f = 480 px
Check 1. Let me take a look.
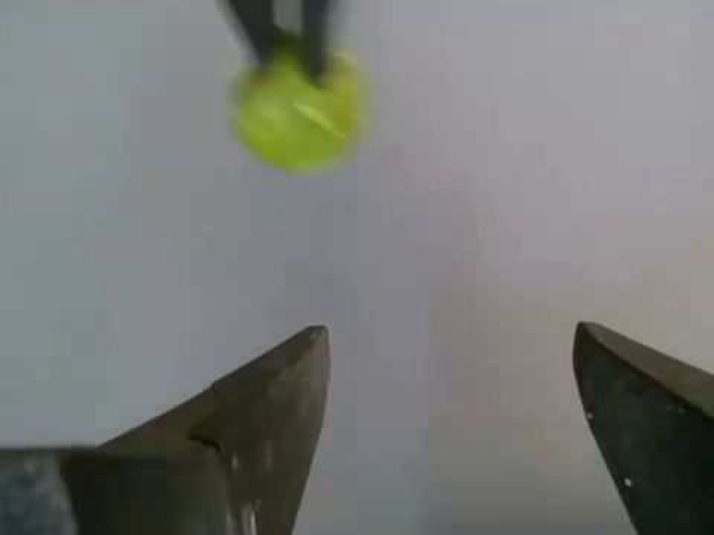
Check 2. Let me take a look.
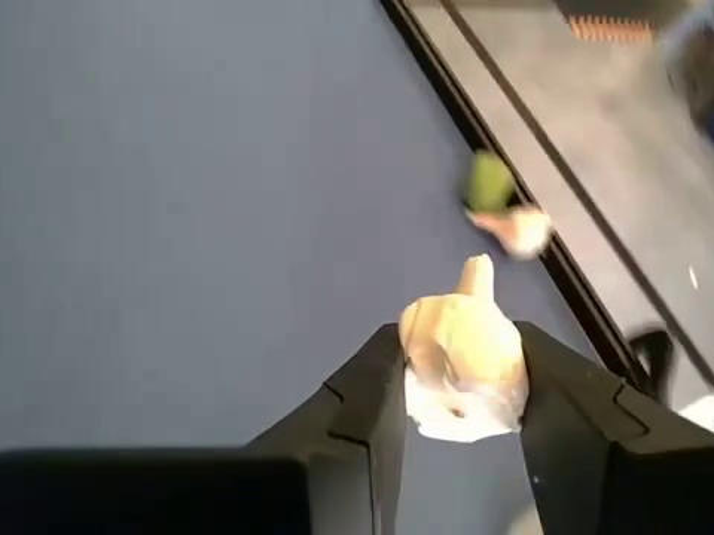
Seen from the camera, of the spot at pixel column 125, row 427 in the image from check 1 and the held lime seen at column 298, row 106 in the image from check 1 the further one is the spot at pixel column 125, row 427 in the image from check 1.
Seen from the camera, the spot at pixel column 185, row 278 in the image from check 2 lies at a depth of 355 millimeters.
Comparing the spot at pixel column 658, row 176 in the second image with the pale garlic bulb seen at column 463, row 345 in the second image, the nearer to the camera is the pale garlic bulb seen at column 463, row 345 in the second image.
